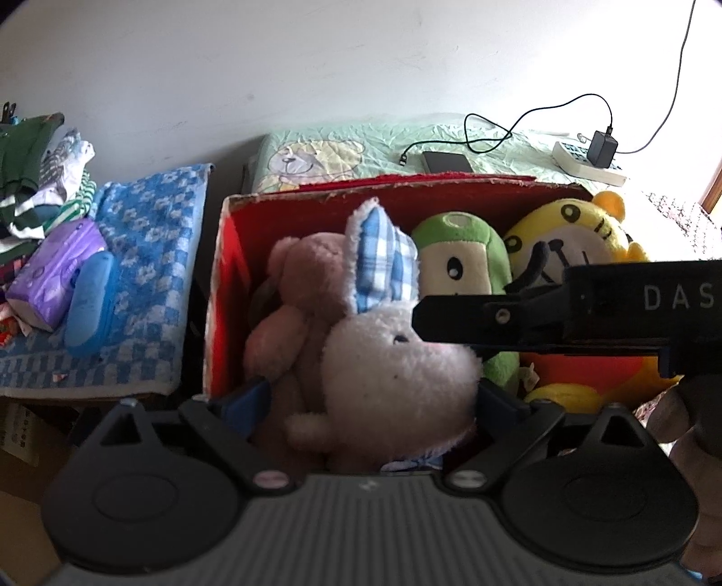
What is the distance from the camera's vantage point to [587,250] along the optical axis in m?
0.192

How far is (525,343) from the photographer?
0.093 metres

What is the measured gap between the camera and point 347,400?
127mm

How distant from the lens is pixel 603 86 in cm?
53.2

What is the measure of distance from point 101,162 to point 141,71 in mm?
219

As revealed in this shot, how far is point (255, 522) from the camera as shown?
0.151 feet

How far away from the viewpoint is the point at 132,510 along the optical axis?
41 mm

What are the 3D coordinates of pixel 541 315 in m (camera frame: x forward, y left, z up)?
(0.084, -0.046, -0.004)

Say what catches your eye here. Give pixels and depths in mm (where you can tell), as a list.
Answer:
- plain white wall (316, 59): 463 mm
- white rabbit (397, 374): 125 mm
- blue case (90, 307): 266 mm
- blue checked towel (149, 253): 359 mm
- pale green quilt (361, 144): 515 mm
- purple packet (54, 275)

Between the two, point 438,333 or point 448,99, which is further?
point 448,99

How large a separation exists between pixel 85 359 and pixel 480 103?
0.773m

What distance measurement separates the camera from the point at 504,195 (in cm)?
23.7

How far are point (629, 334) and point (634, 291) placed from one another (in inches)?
0.40

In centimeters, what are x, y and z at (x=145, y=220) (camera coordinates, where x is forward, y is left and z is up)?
(40.2, 33.2, 11.6)

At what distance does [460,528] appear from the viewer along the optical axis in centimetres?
4.6

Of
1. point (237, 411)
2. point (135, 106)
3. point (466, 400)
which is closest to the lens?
point (237, 411)

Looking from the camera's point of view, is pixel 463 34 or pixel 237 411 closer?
pixel 237 411

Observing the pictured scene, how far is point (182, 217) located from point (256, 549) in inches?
18.16
